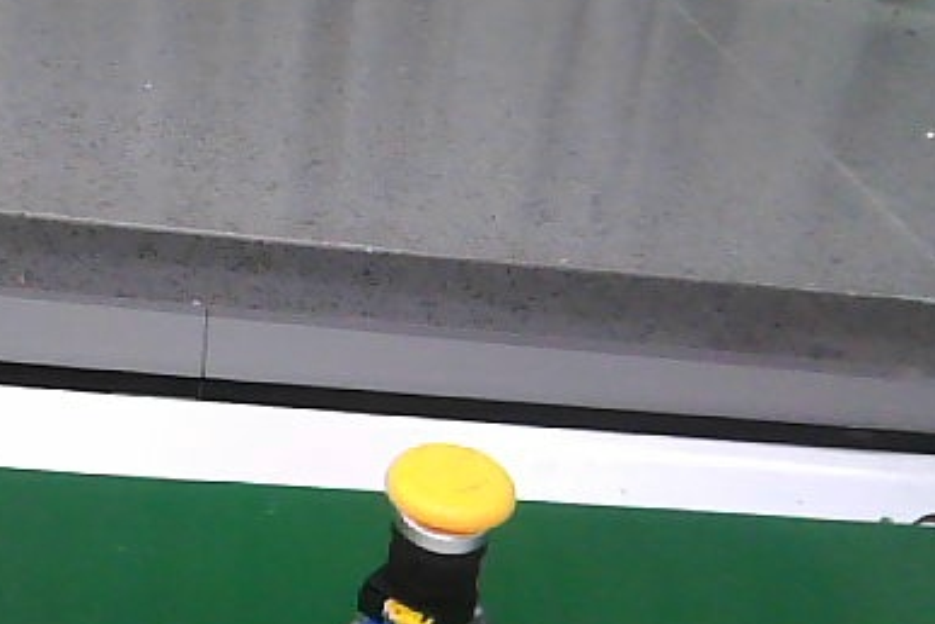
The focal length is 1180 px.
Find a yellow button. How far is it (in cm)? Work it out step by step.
Location: (445, 484)
Endpoints: (387, 488), (513, 488)
Size in the image = 513 - 387 = 126 px
Real size ≈ 3.6 cm
Depth = focal length * real size / size in the image = 1180 * 3.6 / 126 = 33.7 cm
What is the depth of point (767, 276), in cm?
58.3
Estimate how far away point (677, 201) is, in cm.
65.0
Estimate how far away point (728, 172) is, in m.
0.699
